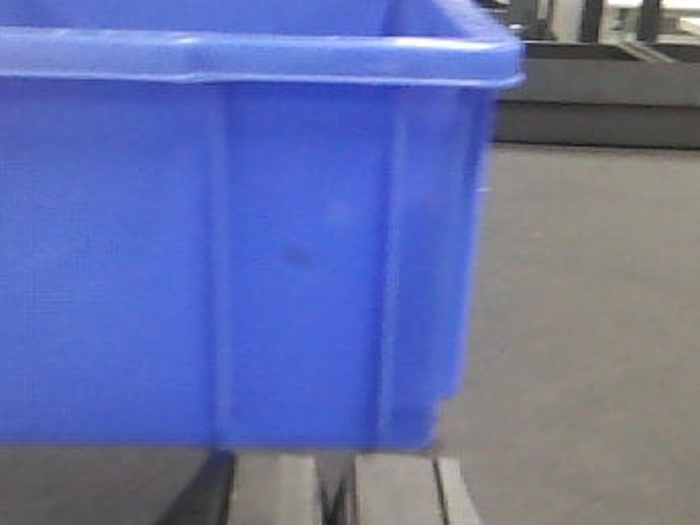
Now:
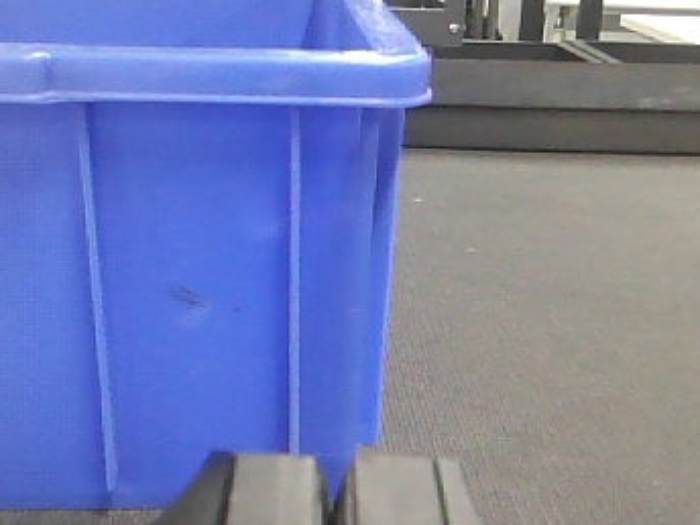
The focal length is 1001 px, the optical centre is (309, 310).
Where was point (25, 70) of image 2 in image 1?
[171, 53]
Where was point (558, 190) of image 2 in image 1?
[619, 182]
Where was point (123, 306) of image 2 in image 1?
[238, 264]
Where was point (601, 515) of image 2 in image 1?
[660, 466]
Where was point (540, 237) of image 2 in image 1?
[601, 225]
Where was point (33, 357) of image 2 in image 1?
[159, 307]
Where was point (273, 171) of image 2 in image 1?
[375, 146]
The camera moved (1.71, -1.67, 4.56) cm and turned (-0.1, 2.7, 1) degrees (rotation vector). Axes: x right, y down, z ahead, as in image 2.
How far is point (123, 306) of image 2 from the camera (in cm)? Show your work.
In image 1: (238, 264)
Lens distortion: small
With the camera's turn undone = (238, 264) rotated by (0.1, -2.7, -1) degrees = (190, 264)
Disparity in x = 190 - 123 = 67 px
Pixels from centre = 190 - 309 = -119 px
Depth = (focal length * move right - pixels from centre * move ahead) / disparity = (1001 * 1.71 - (-119) * 4.56) / 67 = (1711.71 - (-542.64)) / 67 = 2254.35 / 67 = 33.6 cm
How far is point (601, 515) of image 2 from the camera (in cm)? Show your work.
In image 1: (660, 466)
Lens distortion: small
With the camera's turn undone = (660, 466) rotated by (0.1, -2.7, -1) degrees = (610, 456)
Disparity in y = 456 - 515 = -59 px
Pixels from centre = 456 - 310 = 146 px
Depth = (focal length * move down - pixels from centre * move ahead) / disparity = (1001 * (-1.67) - 146 * 4.56) / (-59) = (-1671.67 - 665.76) / (-59) = -2337.43 / (-59) = 39.6 cm
